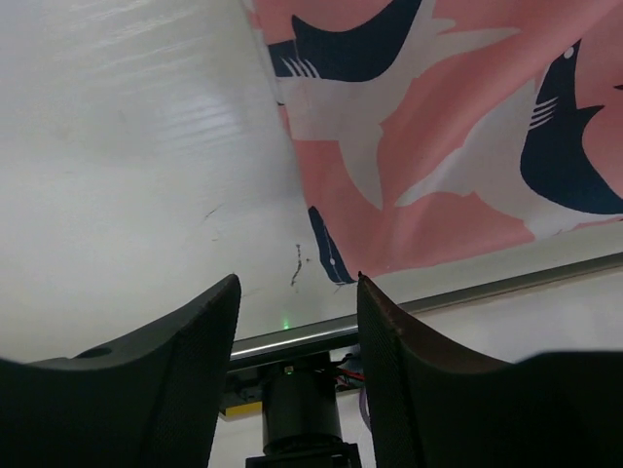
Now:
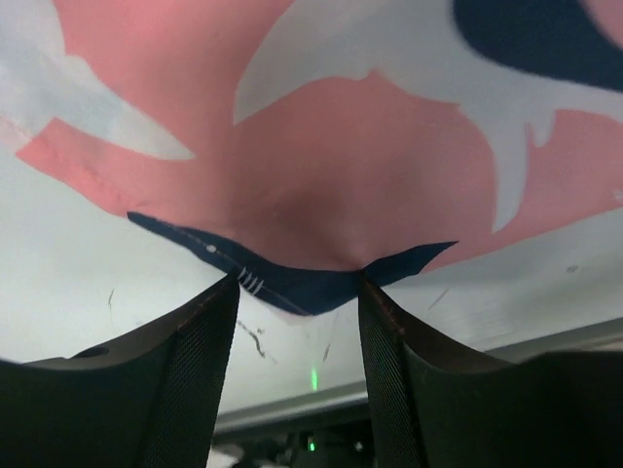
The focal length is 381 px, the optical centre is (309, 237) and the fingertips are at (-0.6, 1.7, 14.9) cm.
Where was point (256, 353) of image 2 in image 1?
[289, 280]
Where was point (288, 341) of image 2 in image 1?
[321, 275]
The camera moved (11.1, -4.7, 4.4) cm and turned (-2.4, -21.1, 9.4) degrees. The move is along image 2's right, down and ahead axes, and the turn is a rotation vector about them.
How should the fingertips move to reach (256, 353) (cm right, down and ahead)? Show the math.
In image 1: (289, 280)
Lens distortion: small
Without the rotation = (289, 280) rotated by (2.4, 21.1, -9.4) degrees = (439, 256)
Shift in x = 439 − 256 = 183 px
Pixels from centre = 439 − 309 = 130 px
Depth = (focal length × move right − pixels from centre × move ahead) / shift = (381 × 11.1 − 130 × 4.4) / 183 = (4229.1 − 572) / 183 = 3657.1 / 183 = 20.0 cm
Right of the camera = (x − centre x) × depth / focal length = (256 − 309) × 20.0 / 381 = -2.8 cm
Down from the camera = (y − centre y) × depth / focal length = (353 − 237) × 20.0 / 381 = 6.1 cm
From the fingertips = (right, down, depth) − fingertips = (-2.8, 6.1, 20.0) − (-0.6, 1.7, 14.9) = (-2.2, 4.4, 5.1) cm
Between the fingers? no
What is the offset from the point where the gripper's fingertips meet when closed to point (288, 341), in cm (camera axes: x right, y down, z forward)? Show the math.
In image 1: (321, 275)
Lens distortion: small
Without the rotation = (321, 275) rotated by (2.4, 21.1, -9.4) degrees = (475, 247)
Shift in x = 475 − 288 = 187 px
Pixels from centre = 475 − 309 = 166 px
Depth = (focal length × move right − pixels from centre × move ahead) / shift = (381 × 11.1 − 166 × 4.4) / 187 = (4229.1 − 730.4) / 187 = 3498.7 / 187 = 18.7 cm
Right of the camera = (x − centre x) × depth / focal length = (288 − 309) × 18.7 / 381 = -1.0 cm
Down from the camera = (y − centre y) × depth / focal length = (341 − 237) × 18.7 / 381 = 5.1 cm
From the fingertips = (right, down, depth) − fingertips = (-1.0, 5.1, 18.7) − (-0.6, 1.7, 14.9) = (-0.4, 3.4, 3.8) cm
Between the fingers? no
